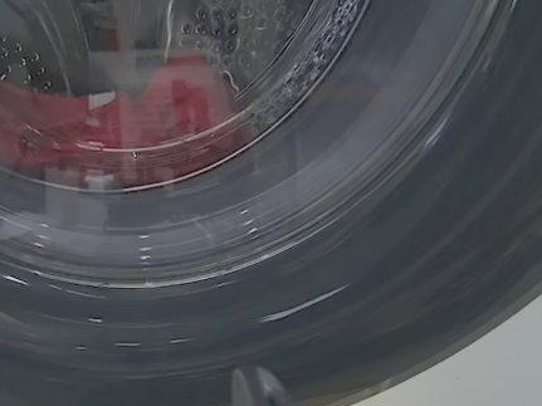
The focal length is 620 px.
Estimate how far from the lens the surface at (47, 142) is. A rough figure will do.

0.34 metres

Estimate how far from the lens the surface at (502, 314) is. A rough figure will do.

0.31 metres

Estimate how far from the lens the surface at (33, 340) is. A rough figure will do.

0.27 metres

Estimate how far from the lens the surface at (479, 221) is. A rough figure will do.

0.30 metres

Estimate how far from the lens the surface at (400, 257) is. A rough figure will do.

0.30 metres

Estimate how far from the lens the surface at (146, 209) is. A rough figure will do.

0.33 metres

